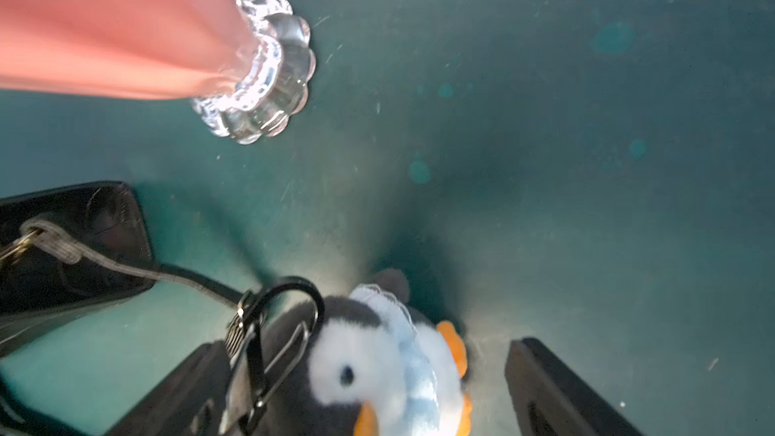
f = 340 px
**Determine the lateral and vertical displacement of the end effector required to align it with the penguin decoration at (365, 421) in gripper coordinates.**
left: 0.2 centimetres / down: 3.0 centimetres

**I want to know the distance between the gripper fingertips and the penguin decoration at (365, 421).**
about 3.0 centimetres

